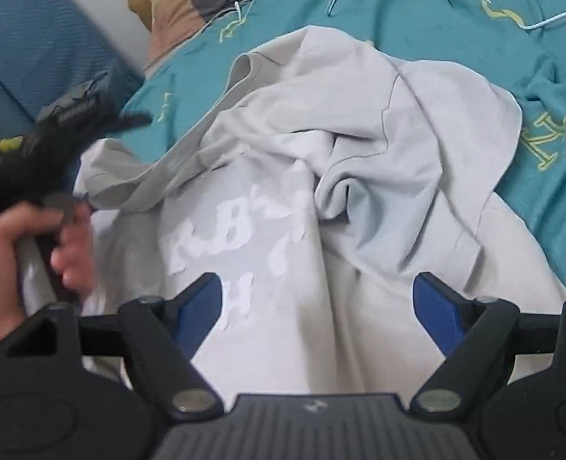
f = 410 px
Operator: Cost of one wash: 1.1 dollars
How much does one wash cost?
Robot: One wash costs 1.1 dollars.
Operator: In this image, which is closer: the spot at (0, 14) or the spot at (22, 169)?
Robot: spot at (22, 169)
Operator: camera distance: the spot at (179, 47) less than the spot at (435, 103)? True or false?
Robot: false
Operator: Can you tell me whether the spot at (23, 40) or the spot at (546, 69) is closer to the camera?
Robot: spot at (546, 69)
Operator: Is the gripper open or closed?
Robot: It is open
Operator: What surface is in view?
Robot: A teal cloth with yellowish markings
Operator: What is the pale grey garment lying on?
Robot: The pale grey garment is lying on a teal cloth.
